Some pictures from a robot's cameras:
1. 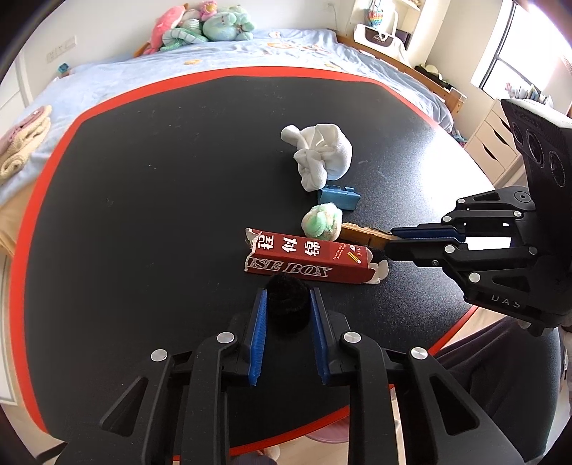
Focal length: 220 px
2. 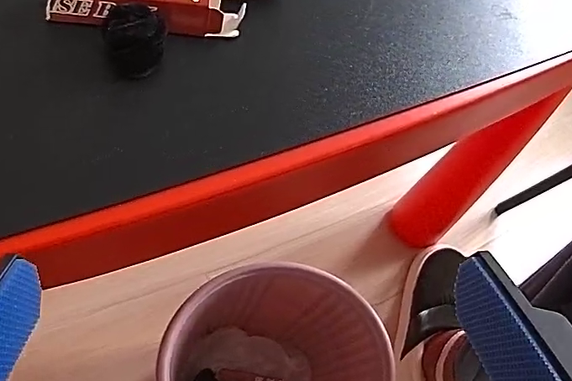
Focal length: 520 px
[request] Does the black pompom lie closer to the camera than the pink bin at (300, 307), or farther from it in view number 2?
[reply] closer
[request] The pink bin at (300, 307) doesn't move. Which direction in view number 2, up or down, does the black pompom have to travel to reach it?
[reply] down
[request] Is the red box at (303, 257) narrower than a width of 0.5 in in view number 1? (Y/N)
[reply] N
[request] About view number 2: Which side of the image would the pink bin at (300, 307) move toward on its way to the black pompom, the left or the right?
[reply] left
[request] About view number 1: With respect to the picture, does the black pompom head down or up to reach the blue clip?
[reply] up
